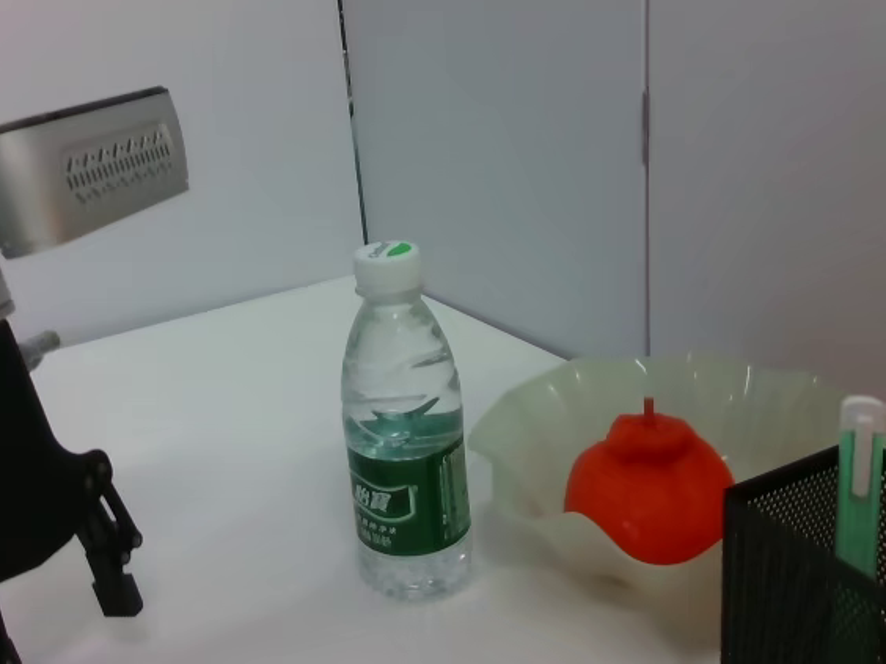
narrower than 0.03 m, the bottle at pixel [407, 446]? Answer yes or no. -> No.
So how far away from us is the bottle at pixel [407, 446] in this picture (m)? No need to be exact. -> 0.45 m.
